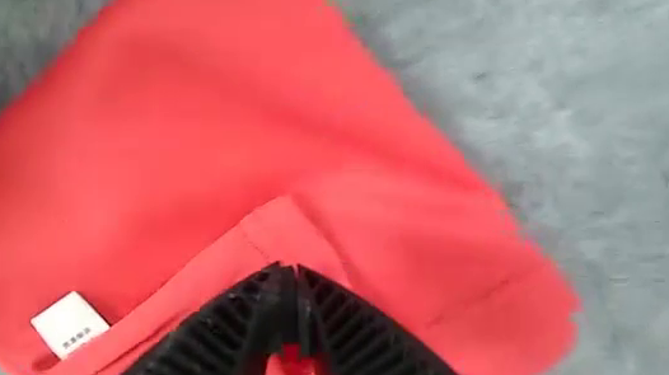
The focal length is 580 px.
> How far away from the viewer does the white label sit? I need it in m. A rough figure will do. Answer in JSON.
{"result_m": 0.19}
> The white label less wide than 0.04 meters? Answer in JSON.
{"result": true}
